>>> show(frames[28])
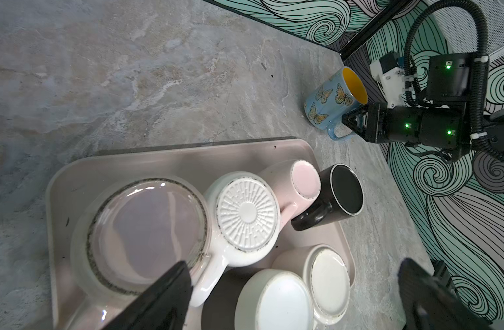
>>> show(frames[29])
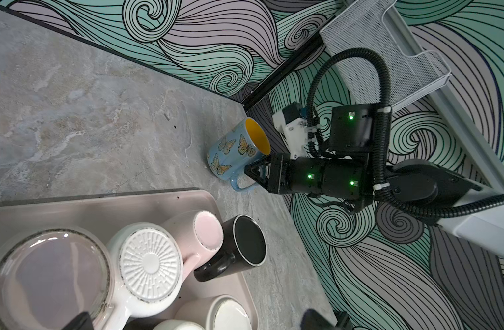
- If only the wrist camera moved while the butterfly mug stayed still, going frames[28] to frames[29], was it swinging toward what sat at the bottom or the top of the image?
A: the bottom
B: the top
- B
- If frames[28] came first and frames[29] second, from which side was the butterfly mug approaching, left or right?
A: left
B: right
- B
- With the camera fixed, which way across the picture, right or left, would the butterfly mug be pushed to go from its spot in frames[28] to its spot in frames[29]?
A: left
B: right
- A
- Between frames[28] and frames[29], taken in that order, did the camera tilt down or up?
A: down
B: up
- B
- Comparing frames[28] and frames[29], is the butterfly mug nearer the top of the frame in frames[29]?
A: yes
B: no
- B
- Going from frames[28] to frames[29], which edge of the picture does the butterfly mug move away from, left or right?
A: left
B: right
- B
